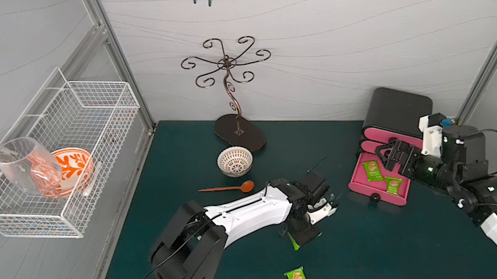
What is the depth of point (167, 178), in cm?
109.3
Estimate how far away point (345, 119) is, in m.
1.263
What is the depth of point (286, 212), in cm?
63.8
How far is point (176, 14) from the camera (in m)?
0.945
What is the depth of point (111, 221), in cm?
103.2
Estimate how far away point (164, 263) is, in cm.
45.9
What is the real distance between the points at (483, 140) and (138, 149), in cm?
111.1
